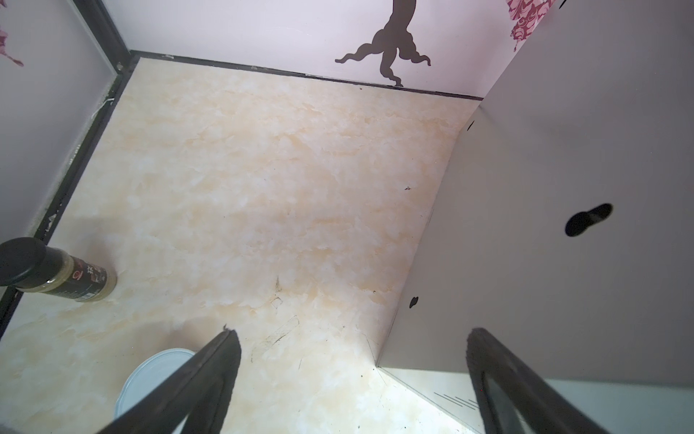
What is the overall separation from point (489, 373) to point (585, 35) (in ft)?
1.006

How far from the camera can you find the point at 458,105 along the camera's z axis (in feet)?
2.161

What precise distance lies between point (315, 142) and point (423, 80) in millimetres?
394

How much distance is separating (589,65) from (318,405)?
41.6cm

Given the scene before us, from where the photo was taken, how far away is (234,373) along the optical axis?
0.095m

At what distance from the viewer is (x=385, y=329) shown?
34.9 cm

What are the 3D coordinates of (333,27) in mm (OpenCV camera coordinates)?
(-40, -375, 543)

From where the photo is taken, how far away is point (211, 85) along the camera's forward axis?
0.502 metres

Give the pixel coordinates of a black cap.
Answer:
(53, 269)

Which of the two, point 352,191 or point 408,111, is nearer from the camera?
point 352,191

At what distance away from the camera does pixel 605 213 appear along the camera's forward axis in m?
0.119

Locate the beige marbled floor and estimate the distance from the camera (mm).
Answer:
[244, 188], 408 mm

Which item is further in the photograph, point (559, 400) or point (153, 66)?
point (153, 66)

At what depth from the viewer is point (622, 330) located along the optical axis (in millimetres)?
89

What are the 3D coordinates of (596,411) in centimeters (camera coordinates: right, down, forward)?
(10.0, 7.8, 9.9)

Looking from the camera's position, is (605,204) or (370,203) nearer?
(605,204)

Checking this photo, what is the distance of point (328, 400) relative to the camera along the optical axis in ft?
0.973

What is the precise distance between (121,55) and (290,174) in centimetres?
44.3

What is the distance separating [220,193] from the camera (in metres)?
0.395
